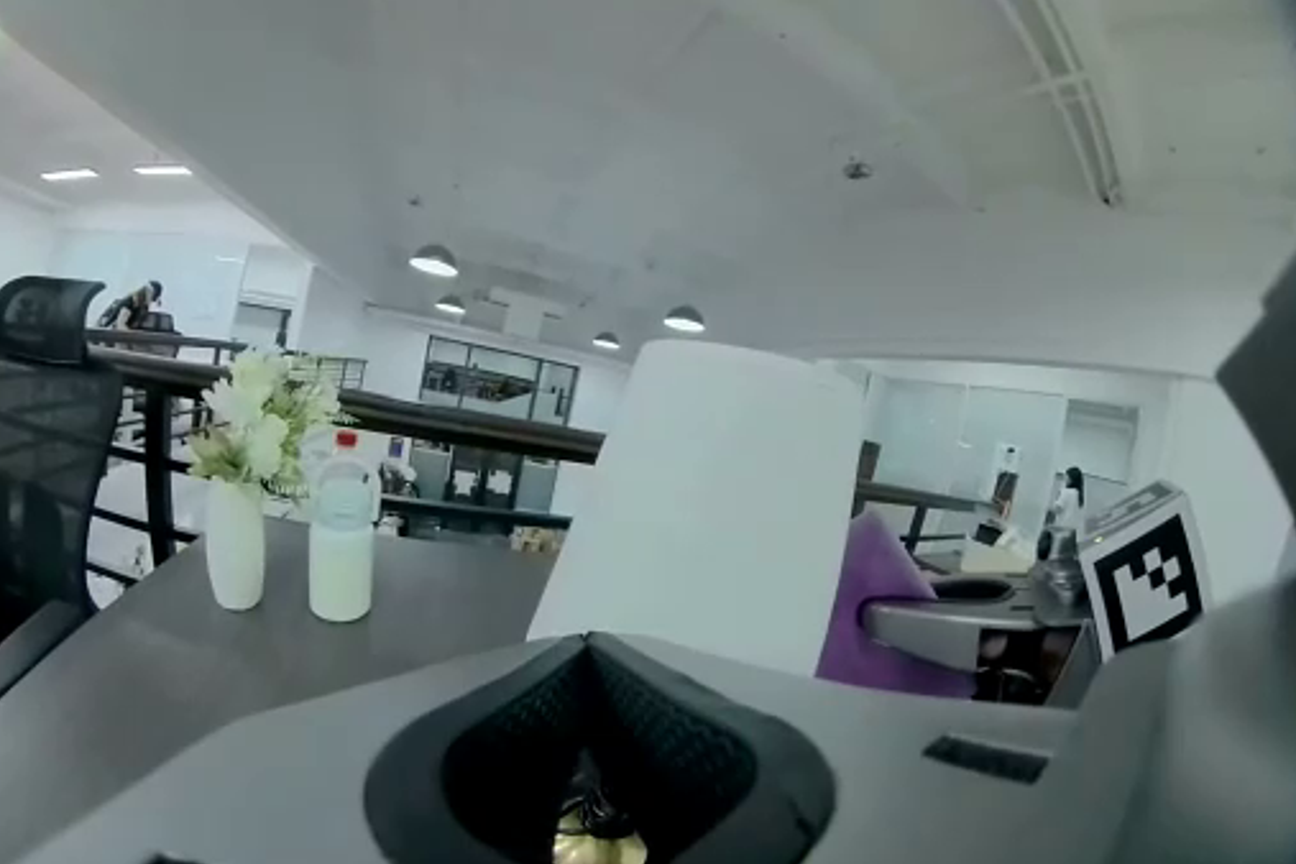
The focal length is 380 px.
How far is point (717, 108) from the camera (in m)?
2.320
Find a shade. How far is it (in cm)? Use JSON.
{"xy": [711, 492], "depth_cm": 14.5}
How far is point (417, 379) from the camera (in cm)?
631.5
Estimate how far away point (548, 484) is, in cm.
795.3
